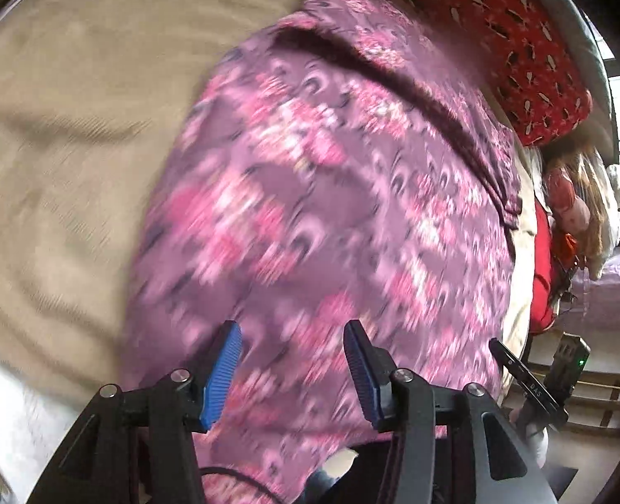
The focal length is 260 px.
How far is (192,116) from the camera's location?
11.0 cm

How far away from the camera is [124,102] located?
0.298ft

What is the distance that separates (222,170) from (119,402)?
11.0cm

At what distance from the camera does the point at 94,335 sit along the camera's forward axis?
0.269ft

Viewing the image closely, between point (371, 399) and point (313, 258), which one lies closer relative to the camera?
point (371, 399)

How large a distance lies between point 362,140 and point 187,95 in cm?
11.9

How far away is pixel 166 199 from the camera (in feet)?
0.338

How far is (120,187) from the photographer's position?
92 millimetres

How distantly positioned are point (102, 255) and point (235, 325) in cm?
7.1

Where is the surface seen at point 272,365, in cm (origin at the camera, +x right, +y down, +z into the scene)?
(-1.9, 6.0, 12.5)

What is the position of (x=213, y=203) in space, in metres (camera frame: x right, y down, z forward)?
(-0.046, -0.023, 0.115)

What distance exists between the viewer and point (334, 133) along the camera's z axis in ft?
0.514

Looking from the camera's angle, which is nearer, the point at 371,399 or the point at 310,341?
the point at 371,399

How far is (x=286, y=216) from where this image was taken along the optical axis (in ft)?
0.443

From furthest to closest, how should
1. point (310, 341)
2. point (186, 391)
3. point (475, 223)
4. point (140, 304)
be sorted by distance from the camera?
point (475, 223), point (310, 341), point (140, 304), point (186, 391)

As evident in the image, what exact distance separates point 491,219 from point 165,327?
0.363 m

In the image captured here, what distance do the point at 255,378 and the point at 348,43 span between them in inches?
9.50

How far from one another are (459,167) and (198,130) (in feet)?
0.845

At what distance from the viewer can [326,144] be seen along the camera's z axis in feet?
0.498

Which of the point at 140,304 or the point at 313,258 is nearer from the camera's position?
the point at 140,304

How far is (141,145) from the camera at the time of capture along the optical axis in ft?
0.319

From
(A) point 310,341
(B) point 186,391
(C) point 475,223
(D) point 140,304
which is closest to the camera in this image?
(B) point 186,391

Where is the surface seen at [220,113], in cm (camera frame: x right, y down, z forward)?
(-4.7, -7.5, 11.8)
